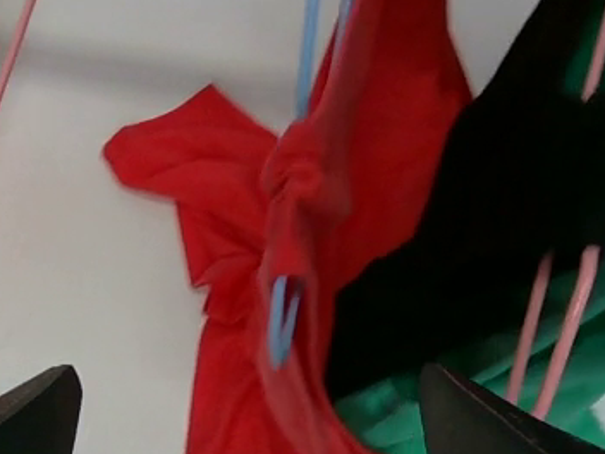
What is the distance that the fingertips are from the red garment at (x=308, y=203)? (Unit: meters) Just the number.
0.083
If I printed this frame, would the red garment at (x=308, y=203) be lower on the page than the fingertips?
no
